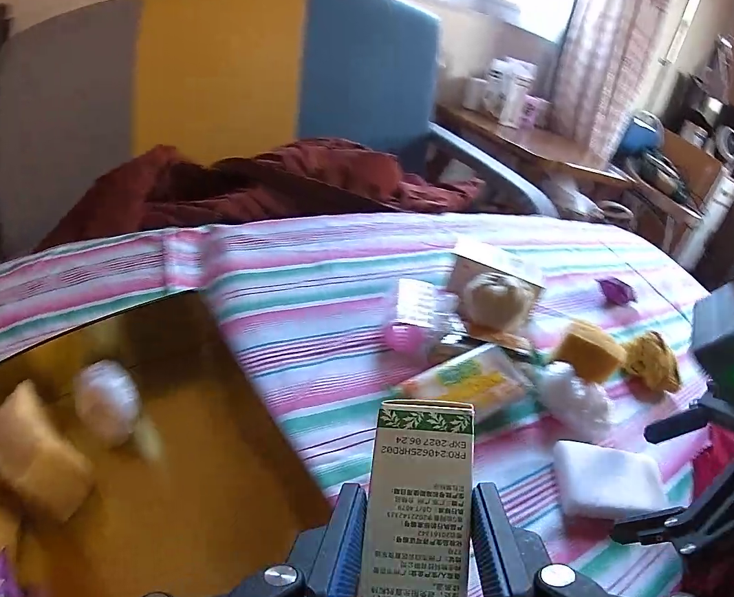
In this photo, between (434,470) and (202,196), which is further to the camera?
(202,196)

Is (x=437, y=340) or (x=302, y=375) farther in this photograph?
(x=437, y=340)

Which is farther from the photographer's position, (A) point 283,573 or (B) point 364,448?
(B) point 364,448

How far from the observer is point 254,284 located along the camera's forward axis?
399mm

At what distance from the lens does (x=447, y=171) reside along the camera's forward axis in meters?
1.461

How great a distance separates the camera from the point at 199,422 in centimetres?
26.7

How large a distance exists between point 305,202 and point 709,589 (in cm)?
63.8

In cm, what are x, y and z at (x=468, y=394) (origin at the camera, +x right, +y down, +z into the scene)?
(7.2, 6.8, 29.0)

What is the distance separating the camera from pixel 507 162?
3.707 ft

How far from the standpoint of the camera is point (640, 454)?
0.898ft

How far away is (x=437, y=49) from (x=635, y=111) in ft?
4.300

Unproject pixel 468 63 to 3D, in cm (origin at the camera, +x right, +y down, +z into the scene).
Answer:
(32.8, -87.2, 133.9)

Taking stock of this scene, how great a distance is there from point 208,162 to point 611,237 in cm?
86.9

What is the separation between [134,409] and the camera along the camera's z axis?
238 millimetres

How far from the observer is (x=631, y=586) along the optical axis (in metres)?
0.193

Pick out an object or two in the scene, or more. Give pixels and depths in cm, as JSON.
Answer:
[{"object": "chair", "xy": [207, 95], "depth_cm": 82.6}, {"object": "gold-lined box", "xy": [166, 494], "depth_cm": 22.0}]

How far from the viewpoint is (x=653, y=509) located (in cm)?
23.0

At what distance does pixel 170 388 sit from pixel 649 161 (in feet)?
6.750
